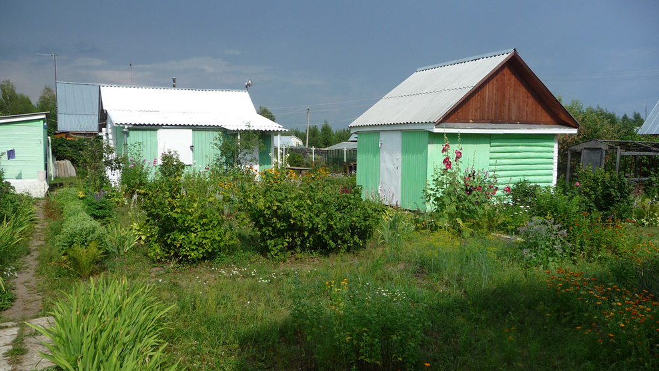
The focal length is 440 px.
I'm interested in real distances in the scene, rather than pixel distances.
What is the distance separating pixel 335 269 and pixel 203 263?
216 centimetres

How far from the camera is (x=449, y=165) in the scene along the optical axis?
9105 millimetres

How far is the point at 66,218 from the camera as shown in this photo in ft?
29.3

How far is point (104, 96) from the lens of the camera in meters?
17.3

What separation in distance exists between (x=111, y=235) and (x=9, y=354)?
335cm

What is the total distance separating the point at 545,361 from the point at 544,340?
41cm

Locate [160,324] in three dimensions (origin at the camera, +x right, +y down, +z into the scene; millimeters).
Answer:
(-1710, 1406, 4402)

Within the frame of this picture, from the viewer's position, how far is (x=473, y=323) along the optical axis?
473cm

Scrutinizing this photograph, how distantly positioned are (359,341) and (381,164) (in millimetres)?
10089

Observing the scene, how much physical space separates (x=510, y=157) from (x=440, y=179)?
4.53m

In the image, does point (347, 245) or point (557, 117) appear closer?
point (347, 245)

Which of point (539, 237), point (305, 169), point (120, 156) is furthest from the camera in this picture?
point (305, 169)

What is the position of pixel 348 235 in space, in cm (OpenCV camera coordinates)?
(32, 84, 735)

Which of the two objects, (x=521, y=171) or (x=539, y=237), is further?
(x=521, y=171)

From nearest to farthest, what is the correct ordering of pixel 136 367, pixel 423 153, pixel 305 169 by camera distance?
1. pixel 136 367
2. pixel 423 153
3. pixel 305 169

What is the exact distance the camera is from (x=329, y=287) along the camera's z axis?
5.64 metres

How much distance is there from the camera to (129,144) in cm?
1468

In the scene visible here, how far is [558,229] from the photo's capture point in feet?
23.2

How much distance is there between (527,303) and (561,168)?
1483 centimetres

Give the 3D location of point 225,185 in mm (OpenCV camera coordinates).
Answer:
(-2620, 9, 11003)

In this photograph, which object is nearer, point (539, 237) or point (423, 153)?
point (539, 237)

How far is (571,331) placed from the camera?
4439 millimetres

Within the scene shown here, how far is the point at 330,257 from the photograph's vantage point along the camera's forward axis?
7331 millimetres
